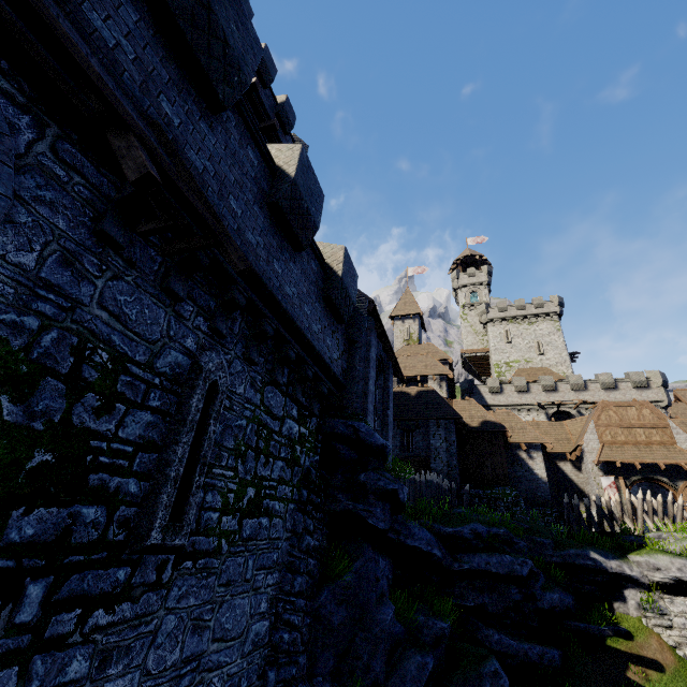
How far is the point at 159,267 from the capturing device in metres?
4.59

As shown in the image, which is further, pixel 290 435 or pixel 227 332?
pixel 290 435

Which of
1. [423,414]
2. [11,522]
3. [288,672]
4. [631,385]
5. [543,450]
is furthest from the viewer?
[631,385]

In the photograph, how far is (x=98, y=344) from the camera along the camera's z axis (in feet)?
12.2

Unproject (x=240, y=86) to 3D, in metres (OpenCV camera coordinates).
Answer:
(-1.59, -3.98, 5.31)

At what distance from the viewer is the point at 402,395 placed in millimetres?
25938

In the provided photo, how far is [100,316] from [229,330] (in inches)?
88.4

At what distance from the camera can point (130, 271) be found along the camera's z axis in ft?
13.7

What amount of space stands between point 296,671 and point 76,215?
27.8ft

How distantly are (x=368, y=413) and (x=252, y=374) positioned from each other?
7.37 meters

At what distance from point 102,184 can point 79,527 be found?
12.1ft

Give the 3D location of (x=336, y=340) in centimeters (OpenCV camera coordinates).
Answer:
(-20, -8, 995)

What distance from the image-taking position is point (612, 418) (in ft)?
83.2

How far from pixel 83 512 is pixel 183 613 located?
2175mm

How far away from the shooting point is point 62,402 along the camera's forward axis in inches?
131

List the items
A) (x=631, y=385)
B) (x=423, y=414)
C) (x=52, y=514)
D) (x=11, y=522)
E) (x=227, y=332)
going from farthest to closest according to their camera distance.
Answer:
(x=631, y=385)
(x=423, y=414)
(x=227, y=332)
(x=52, y=514)
(x=11, y=522)

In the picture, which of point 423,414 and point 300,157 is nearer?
point 300,157

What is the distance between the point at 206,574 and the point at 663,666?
18.0 meters

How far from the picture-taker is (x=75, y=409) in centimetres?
344

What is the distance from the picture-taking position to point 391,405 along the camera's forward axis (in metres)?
17.3

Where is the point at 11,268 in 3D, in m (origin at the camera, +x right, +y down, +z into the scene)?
(-2.94, -0.66, 3.04)

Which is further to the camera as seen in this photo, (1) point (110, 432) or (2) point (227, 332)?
(2) point (227, 332)

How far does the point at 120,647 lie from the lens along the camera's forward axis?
368 centimetres
